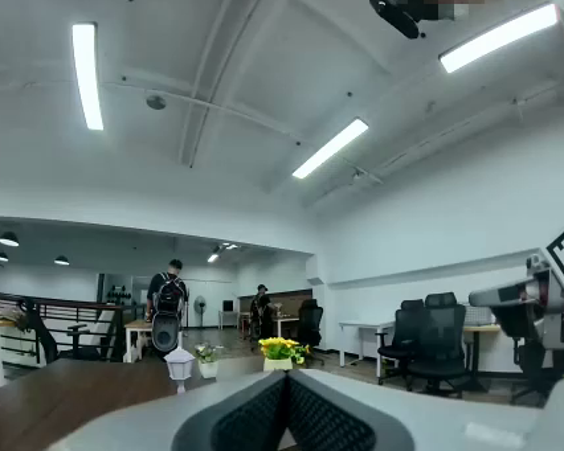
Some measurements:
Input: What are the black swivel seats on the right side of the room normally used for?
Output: Sitting at a desk
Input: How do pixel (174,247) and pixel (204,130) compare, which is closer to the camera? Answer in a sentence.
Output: It looks like pixel (204,130) is nearer.
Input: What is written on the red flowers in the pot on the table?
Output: The flowers in the pot are yellow, not red, and no writing can be seen on them.
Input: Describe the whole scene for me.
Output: This is a wide view of an open office with pale walls and long bright lights on a high ceiling. In front there are tabletops with small potted plants and a little lantern, and desks and dark office chairs stand around the room. Two people in dark clothes are further back.
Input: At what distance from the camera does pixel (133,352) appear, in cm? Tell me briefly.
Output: Around 250 cm.
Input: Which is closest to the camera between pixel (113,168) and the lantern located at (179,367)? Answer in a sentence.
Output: The lantern located at (179,367) is nearer.
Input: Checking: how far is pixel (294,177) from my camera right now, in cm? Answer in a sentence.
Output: It's about 368 cm away.
